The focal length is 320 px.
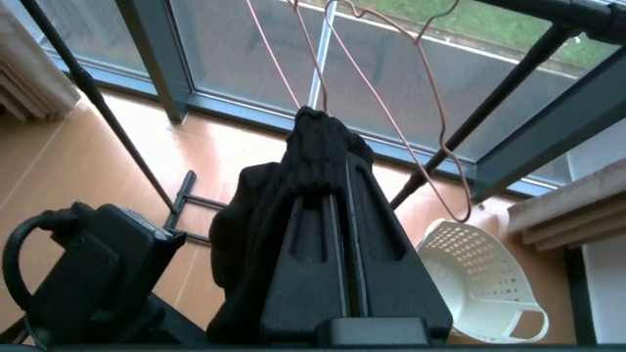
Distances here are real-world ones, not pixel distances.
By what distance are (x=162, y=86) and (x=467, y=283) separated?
1.48 metres

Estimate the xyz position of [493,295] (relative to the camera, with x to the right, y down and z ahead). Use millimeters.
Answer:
(680, 449, 1189)

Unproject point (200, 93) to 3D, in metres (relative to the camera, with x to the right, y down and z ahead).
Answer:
(-0.531, -0.393, 1.506)

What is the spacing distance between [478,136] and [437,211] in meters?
0.38

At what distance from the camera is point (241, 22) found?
1.12 meters

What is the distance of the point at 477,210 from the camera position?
150.9 cm

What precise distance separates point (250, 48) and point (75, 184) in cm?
92.2

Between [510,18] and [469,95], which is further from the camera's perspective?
[469,95]

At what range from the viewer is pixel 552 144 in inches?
43.23

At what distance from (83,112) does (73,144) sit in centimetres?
16.7

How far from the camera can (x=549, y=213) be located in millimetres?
1241

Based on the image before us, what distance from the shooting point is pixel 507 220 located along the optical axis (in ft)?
4.94

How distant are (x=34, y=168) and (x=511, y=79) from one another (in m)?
1.69

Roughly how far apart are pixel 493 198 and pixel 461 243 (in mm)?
452

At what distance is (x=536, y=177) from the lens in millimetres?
1485

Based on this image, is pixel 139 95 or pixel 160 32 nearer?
pixel 160 32

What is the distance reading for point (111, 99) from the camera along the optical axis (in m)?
1.51

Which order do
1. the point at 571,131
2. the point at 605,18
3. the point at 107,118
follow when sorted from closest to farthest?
the point at 605,18 → the point at 107,118 → the point at 571,131

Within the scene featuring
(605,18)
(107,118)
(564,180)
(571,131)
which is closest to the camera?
(605,18)

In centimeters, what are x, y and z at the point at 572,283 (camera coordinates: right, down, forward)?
(113.9, 46.8, 138.5)

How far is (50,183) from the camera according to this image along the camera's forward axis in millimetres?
1306

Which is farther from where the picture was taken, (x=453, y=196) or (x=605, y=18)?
(x=453, y=196)

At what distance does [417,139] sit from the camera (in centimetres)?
148.3
